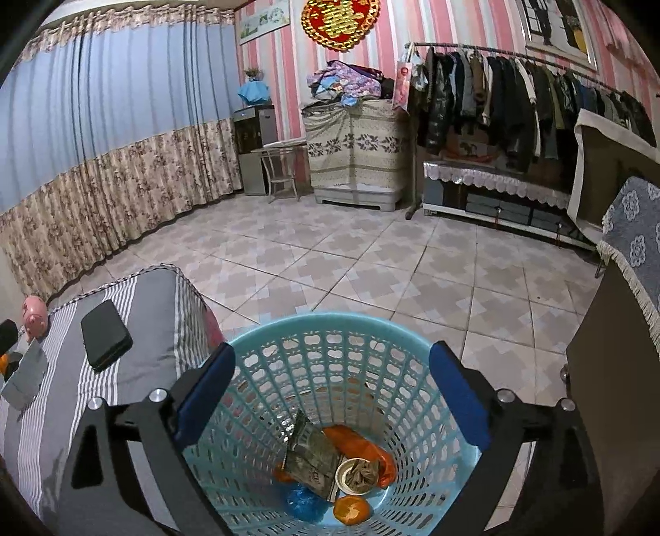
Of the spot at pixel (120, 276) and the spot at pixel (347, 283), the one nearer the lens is the spot at pixel (347, 283).
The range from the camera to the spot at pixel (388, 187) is 1.83 m.
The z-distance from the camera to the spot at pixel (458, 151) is 1.75 m.
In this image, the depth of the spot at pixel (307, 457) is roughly 0.26 m.
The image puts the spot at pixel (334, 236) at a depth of 1.62 m.
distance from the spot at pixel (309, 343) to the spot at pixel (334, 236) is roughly 1.38 m
